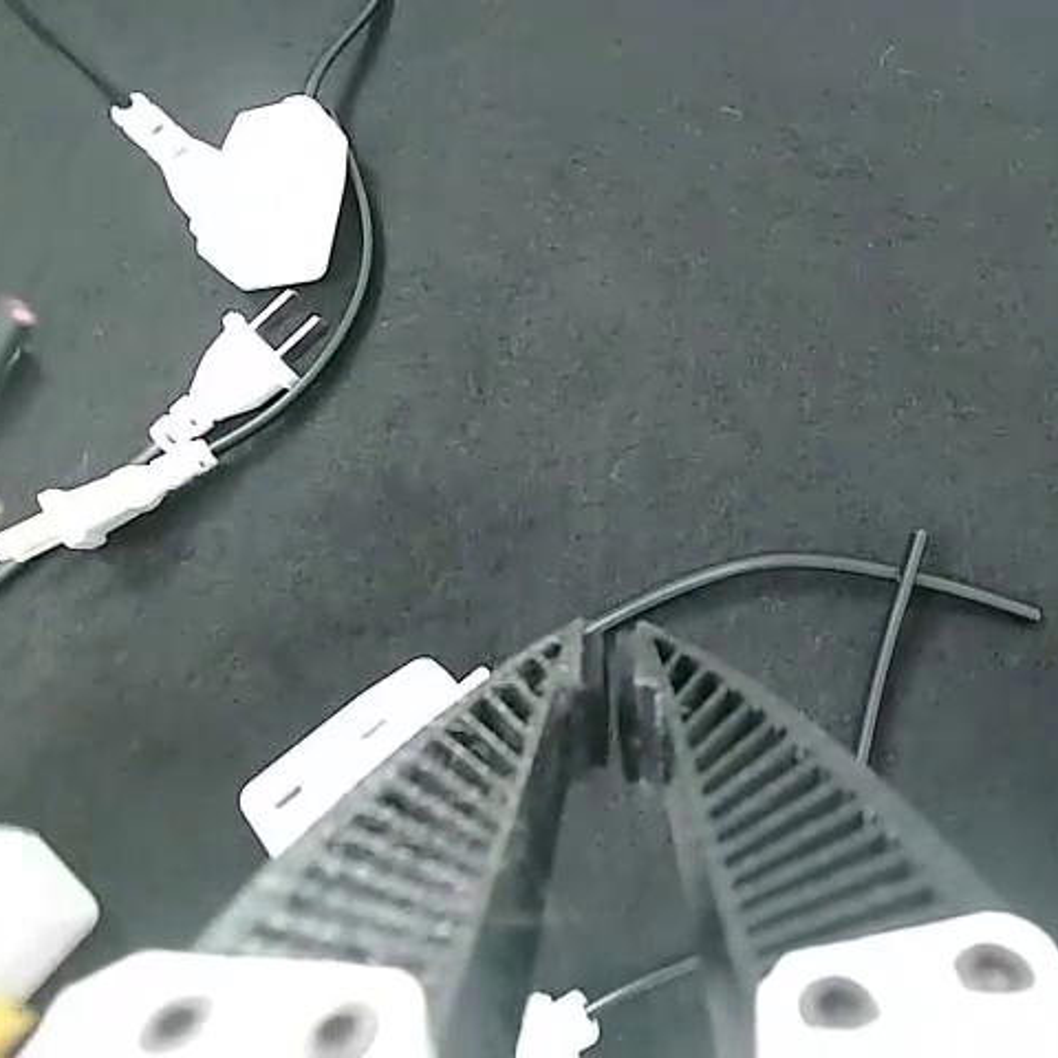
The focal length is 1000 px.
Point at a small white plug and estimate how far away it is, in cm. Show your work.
Location: (243, 373)
Edge pixels: (213, 339), (253, 408)
Size in pixels = √((253 - 213)² + (408 - 339)²) = 80 px
Physical size ≈ 2.1 cm
Depth = focal length × physical size / size in pixels = 1000 × 2.1 / 80 = 26.2 cm
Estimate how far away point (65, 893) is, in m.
0.22
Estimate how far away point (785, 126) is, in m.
0.28
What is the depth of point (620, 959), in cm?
20.6
